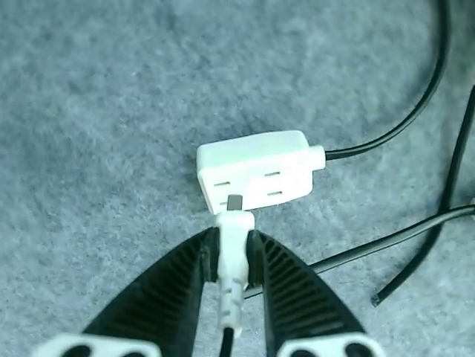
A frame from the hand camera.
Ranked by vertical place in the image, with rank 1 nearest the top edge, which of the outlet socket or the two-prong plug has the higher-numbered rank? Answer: The two-prong plug
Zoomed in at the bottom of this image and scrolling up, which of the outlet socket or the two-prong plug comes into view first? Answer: The two-prong plug
